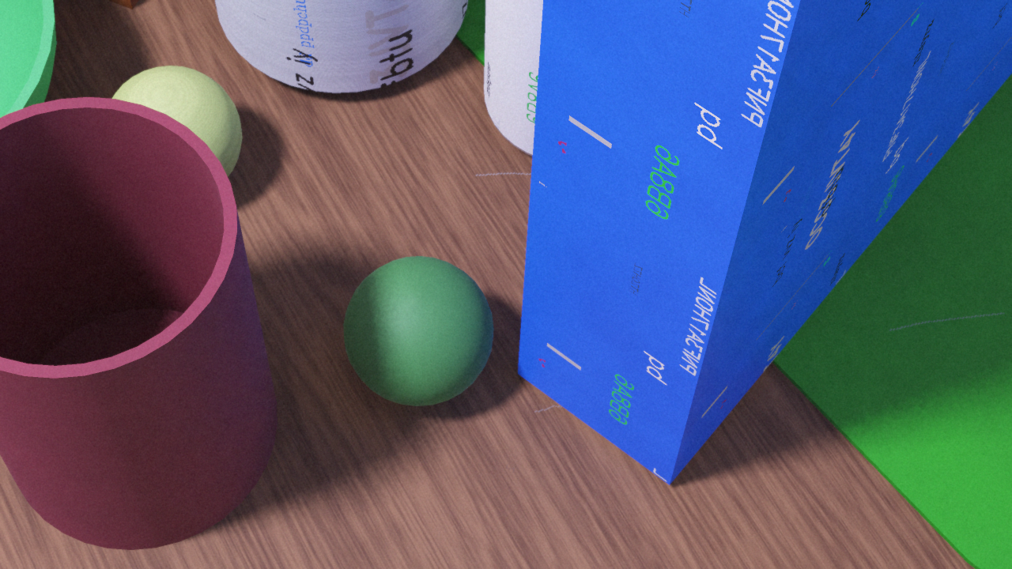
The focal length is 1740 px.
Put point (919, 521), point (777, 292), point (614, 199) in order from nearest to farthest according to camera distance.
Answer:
point (614, 199) < point (777, 292) < point (919, 521)

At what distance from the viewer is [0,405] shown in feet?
1.292

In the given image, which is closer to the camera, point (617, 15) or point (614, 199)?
point (617, 15)

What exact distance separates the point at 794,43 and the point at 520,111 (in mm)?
204

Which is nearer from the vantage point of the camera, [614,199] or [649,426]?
[614,199]

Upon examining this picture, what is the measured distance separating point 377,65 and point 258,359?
0.119 m

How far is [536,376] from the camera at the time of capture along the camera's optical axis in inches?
18.90

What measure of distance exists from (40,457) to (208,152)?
0.084m

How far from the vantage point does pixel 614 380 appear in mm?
448

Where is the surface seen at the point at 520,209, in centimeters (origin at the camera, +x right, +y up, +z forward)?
(0.4, 2.2, 51.7)

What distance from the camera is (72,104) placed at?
1.340 ft

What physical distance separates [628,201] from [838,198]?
0.242ft

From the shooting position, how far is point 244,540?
1.521 ft

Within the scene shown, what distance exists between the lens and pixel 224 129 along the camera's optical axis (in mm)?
493

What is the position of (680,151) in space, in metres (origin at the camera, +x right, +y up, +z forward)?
(0.035, 0.027, 0.350)

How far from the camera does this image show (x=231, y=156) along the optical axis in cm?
49.8

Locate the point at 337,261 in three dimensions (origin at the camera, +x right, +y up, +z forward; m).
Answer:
(-0.049, 0.007, 0.507)

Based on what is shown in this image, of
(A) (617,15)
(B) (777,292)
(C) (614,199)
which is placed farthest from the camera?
(B) (777,292)

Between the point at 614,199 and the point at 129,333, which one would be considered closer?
the point at 614,199

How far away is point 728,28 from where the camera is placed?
0.311 m

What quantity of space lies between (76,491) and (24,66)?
0.490 ft

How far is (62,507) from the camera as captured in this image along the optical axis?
17.44 inches

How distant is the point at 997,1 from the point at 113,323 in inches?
10.05
